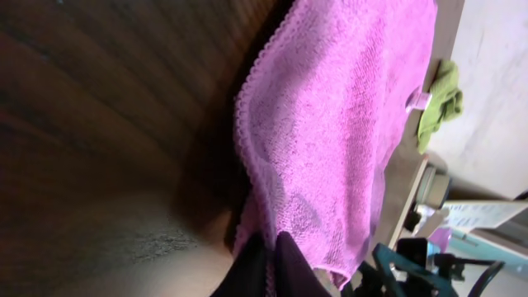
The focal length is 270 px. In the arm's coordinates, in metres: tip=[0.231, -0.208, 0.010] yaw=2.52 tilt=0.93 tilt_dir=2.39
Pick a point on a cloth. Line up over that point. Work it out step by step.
Cloth: pixel (331, 124)
Spot straight below the gripper: (214, 212)
Gap right in the image ≈ 0.082 m
Gap up in the image ≈ 0.009 m
Image right, in the arm's axes = (cos(yaw), sin(yaw)) = (cos(2.52), sin(2.52)) = (-0.813, 0.582)
Image up, in the arm's axes = (-sin(yaw), cos(yaw)) = (-0.582, -0.813)
Move = gap right × image right + gap up × image up = 0.082 × (-0.813, 0.582) + 0.009 × (-0.582, -0.813) = (-0.072, 0.040) m
Target = tip + move = (0.231, -0.208) + (-0.072, 0.040) = (0.159, -0.168) m
Length of the move = √((-0.072)² + 0.040²) = 0.082 m
Already lined up (within 0.02 m)? 0.082 ≥ 0.02, so no
